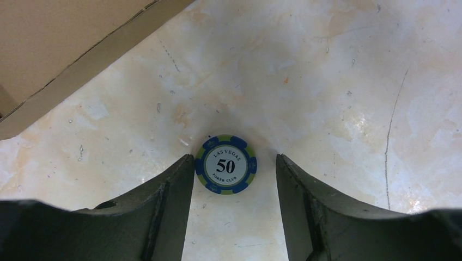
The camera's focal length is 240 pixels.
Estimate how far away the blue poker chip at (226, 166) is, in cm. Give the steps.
Real size ≈ 3.9 cm
Edge pixels: (226, 135), (226, 194)
Size in pixels = 194 - 135 = 59 px
Depth = focal length · real size / size in pixels = 240 · 3.9 / 59 = 15.9 cm
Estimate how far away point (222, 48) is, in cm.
14.2
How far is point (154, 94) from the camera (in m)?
0.15
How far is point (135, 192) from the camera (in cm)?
8.7
